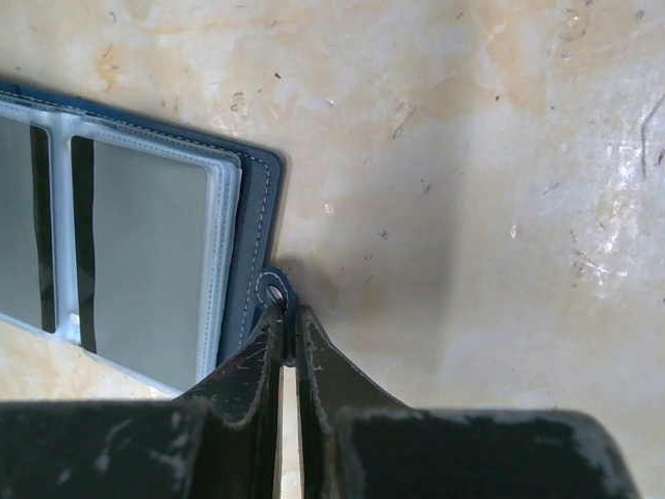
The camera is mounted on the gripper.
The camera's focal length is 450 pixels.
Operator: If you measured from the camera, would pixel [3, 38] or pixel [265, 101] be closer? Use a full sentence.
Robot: In the comparison between pixel [3, 38] and pixel [265, 101], the closer to the camera is pixel [265, 101].
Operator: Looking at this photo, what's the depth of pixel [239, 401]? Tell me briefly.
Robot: Pixel [239, 401] is at a depth of 7.3cm.
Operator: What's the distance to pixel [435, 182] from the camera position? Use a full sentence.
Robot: Seen from the camera, pixel [435, 182] lies at a depth of 12.5cm.
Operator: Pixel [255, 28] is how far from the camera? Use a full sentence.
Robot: As far as I can tell, pixel [255, 28] is 12.6cm from the camera.
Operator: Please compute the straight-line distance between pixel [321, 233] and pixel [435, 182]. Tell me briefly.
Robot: The real-world distance between pixel [321, 233] and pixel [435, 182] is approximately 3.7cm.
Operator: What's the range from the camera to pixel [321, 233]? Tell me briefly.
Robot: Looking through the camera, pixel [321, 233] is about 14.0cm away.
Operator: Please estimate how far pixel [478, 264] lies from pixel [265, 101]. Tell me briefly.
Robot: Pixel [478, 264] and pixel [265, 101] are 7.7cm apart.
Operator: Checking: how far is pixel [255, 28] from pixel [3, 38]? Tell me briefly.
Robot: From pixel [255, 28] to pixel [3, 38] it is 10.0cm.
